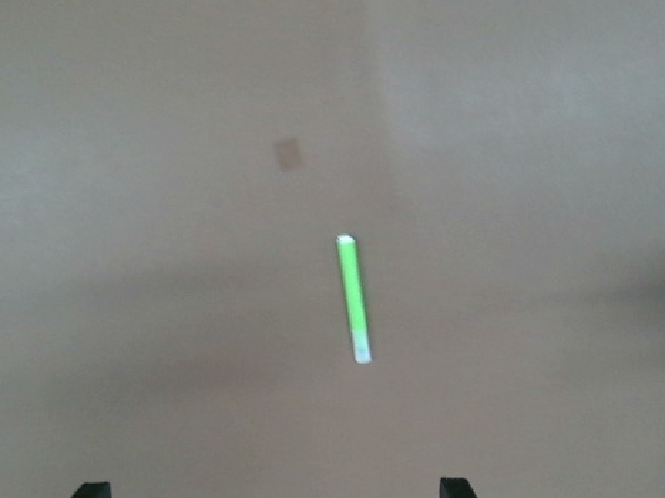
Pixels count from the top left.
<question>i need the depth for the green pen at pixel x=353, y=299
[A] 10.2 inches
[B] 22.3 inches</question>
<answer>[B] 22.3 inches</answer>
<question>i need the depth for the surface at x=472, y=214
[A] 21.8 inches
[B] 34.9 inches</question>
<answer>[A] 21.8 inches</answer>
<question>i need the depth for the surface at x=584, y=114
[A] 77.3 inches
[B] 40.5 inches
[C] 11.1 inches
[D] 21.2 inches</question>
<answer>[D] 21.2 inches</answer>
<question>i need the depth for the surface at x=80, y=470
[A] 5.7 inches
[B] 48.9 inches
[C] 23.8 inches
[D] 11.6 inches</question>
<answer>[C] 23.8 inches</answer>
